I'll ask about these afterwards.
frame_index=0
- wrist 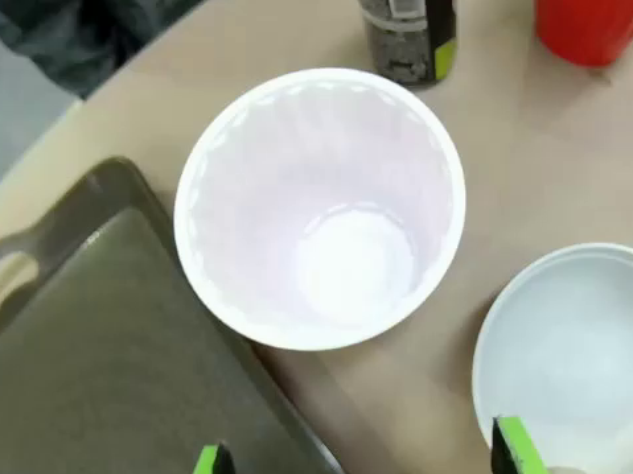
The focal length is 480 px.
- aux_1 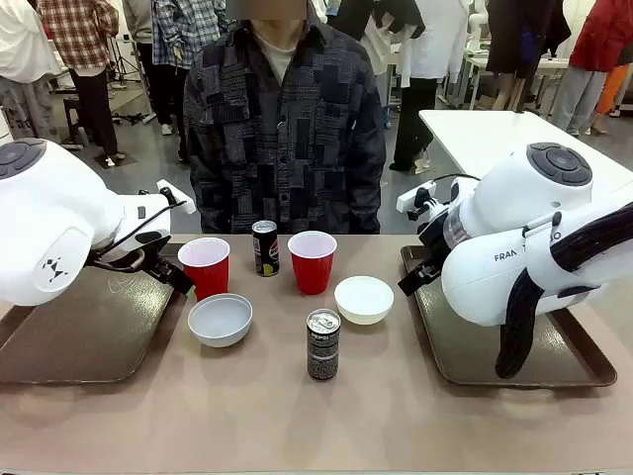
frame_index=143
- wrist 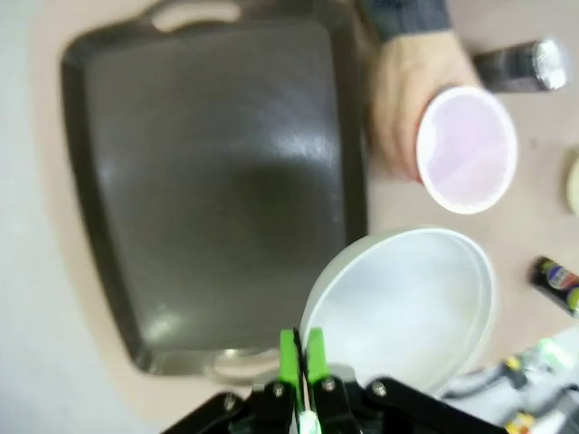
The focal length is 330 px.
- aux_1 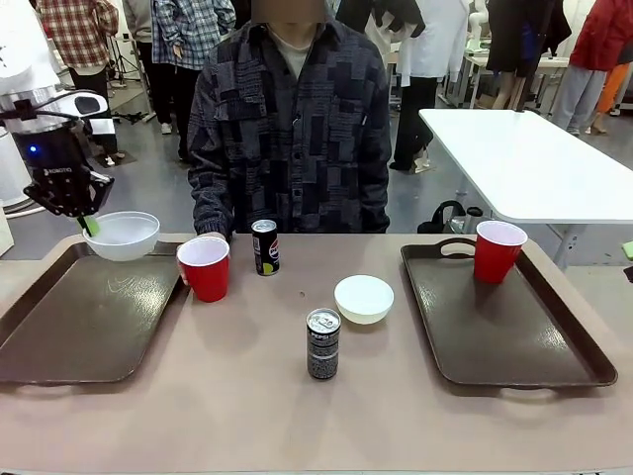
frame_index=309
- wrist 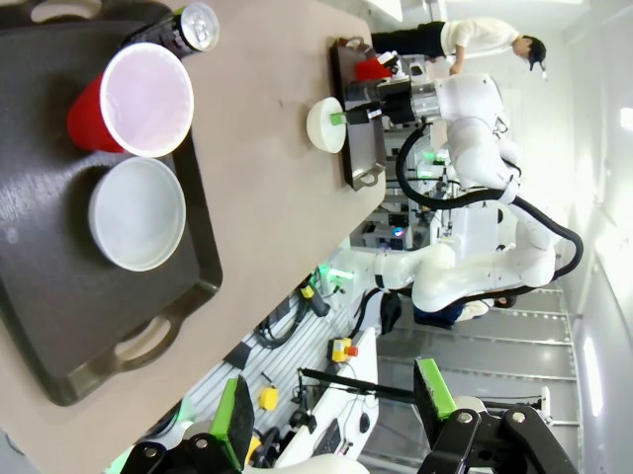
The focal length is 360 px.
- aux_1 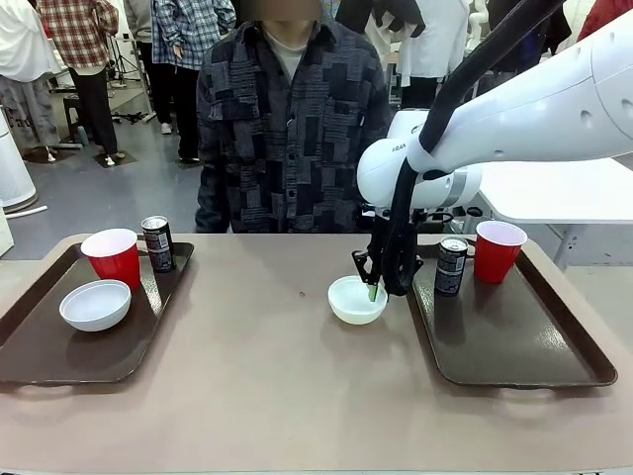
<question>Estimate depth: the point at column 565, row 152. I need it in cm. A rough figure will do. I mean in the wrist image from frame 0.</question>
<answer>Approx. 26cm.</answer>
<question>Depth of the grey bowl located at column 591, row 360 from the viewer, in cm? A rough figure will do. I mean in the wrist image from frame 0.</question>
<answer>Approx. 23cm.</answer>
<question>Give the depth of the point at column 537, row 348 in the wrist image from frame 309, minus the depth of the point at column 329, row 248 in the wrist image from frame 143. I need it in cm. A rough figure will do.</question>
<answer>326cm.</answer>
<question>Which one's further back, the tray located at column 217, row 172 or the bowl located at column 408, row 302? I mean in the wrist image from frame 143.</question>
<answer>The tray.</answer>
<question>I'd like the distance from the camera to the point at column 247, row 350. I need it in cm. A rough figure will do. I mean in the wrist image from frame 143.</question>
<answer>Approx. 38cm.</answer>
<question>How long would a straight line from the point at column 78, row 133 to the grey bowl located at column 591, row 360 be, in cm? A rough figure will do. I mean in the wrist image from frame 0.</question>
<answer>Approx. 35cm.</answer>
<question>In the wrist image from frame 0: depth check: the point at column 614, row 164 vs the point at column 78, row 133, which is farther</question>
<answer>The point at column 78, row 133.</answer>
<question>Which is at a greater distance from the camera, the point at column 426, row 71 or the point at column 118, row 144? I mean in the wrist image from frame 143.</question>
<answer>The point at column 118, row 144.</answer>
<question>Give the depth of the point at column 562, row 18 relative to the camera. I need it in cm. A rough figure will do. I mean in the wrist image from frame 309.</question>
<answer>Approx. 312cm.</answer>
